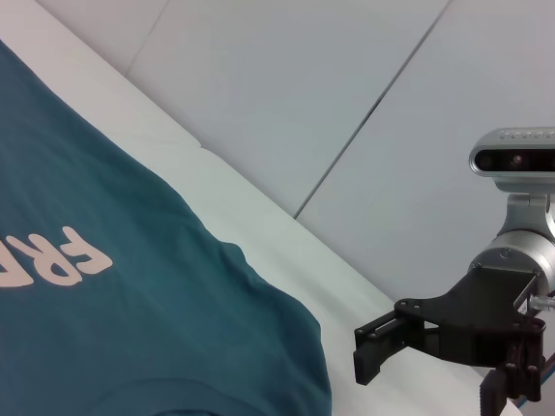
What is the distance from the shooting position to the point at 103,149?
0.590 metres

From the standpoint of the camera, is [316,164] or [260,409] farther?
[316,164]

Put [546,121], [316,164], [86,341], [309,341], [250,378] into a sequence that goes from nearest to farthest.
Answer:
[86,341]
[250,378]
[309,341]
[546,121]
[316,164]

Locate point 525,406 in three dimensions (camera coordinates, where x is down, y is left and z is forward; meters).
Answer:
(0.275, -0.342, 0.825)

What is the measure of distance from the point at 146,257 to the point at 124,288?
60 mm

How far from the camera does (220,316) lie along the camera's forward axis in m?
0.457

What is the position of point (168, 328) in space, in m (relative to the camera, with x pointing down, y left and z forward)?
(0.082, 0.074, 0.400)

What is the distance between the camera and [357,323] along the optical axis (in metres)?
0.653

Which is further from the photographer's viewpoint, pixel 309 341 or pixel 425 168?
pixel 425 168

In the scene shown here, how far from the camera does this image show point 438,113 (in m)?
0.810

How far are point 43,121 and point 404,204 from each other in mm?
486

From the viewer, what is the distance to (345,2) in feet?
2.761

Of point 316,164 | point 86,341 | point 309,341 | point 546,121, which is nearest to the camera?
point 86,341

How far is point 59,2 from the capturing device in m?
1.021

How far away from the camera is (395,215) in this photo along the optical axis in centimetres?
83.7

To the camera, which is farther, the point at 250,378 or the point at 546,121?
the point at 546,121

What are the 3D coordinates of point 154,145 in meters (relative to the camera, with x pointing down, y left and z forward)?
(-0.080, 0.158, 0.756)

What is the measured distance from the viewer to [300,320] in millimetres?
495

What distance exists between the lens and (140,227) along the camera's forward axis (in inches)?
19.78

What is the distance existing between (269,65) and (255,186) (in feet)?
0.601

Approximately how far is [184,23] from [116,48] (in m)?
0.135

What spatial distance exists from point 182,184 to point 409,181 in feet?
1.068

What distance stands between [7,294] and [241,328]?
0.185 meters
